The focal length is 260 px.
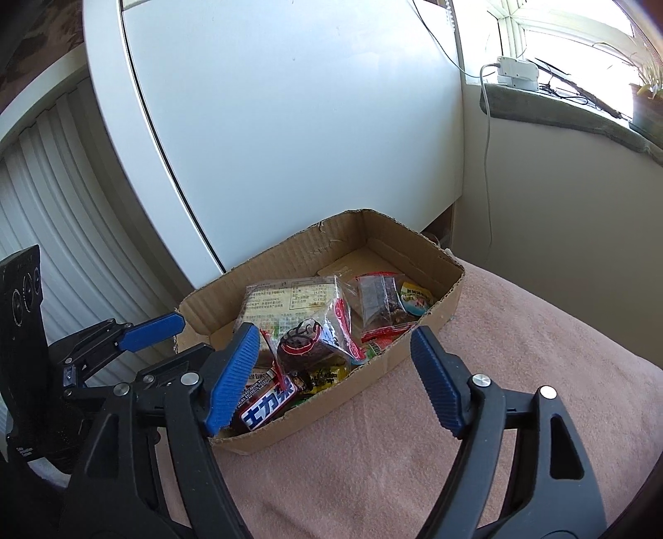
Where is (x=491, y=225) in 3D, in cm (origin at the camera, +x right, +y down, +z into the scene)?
(41.8, -9.6, 57.8)

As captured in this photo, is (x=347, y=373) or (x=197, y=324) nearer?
(x=347, y=373)

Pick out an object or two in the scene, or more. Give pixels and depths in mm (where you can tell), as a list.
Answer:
- open cardboard box (439, 299)
- white adapter (517, 72)
- chocolate bar (267, 408): 168 mm
- white cabinet (289, 137): 268 mm
- pink cloth (517, 353): 186 mm

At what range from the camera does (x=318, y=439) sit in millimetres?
176

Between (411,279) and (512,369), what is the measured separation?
0.505 feet

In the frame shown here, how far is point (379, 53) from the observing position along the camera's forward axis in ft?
0.926

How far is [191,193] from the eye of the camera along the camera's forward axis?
0.224 m

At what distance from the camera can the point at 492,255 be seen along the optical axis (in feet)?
2.016

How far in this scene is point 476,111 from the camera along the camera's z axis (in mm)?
456

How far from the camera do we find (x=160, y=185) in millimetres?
192

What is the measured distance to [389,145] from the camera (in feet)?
1.245

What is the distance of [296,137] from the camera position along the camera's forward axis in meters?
0.273

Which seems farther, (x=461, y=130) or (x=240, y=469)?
(x=461, y=130)

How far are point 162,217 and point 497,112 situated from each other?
64.3cm

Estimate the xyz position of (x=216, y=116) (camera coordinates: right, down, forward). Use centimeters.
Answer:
(-11.5, -14.4, 20.5)

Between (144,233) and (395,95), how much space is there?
0.445 m

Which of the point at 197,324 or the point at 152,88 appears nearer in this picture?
the point at 152,88

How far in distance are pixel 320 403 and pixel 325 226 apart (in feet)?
0.672
